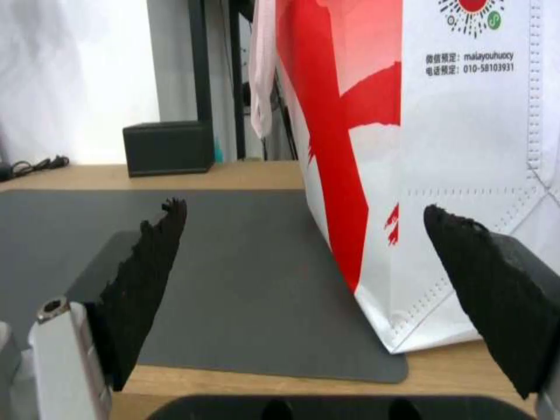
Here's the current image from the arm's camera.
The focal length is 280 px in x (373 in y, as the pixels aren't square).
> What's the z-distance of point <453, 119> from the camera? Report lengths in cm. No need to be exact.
20 cm
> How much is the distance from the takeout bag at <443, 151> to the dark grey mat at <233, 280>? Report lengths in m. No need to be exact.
0.22 m
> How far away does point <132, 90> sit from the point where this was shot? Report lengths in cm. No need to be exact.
84 cm
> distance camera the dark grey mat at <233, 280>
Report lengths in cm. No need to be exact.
31 cm
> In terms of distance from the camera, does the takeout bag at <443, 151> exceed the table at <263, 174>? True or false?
False
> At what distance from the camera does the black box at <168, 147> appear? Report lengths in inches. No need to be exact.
28 in
